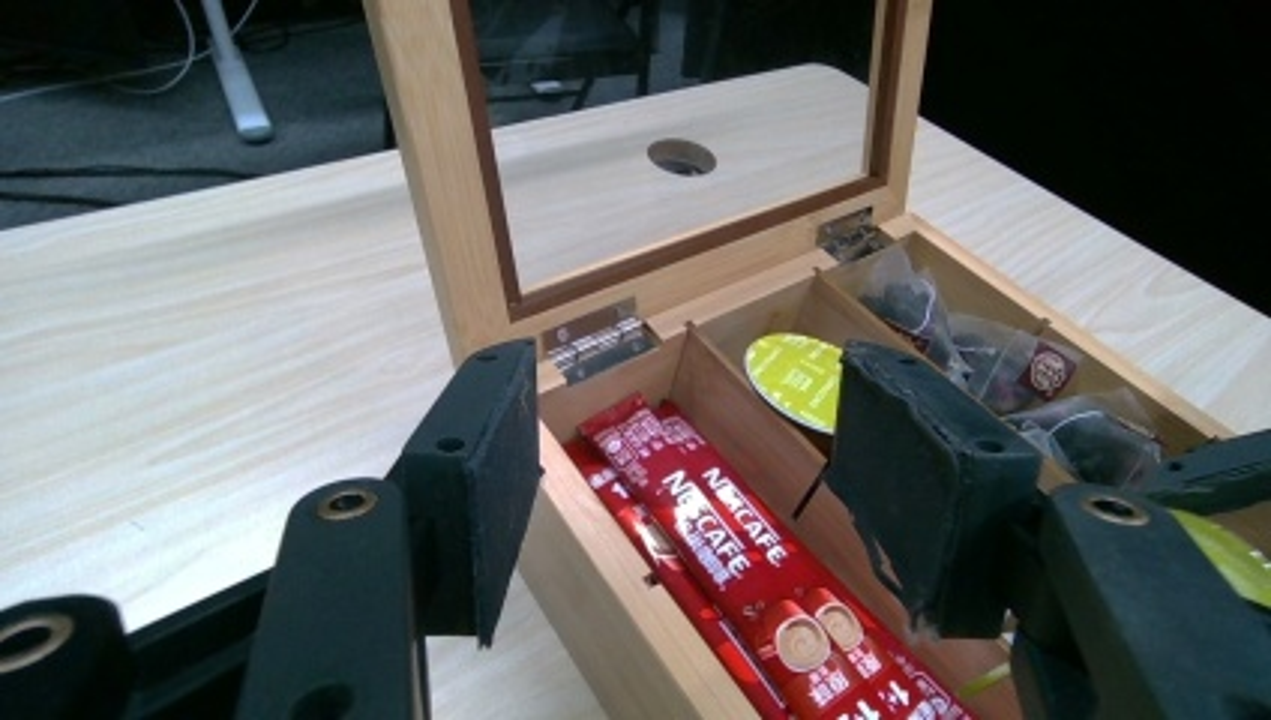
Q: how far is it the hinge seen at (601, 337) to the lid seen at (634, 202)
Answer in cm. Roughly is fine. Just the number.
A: 5
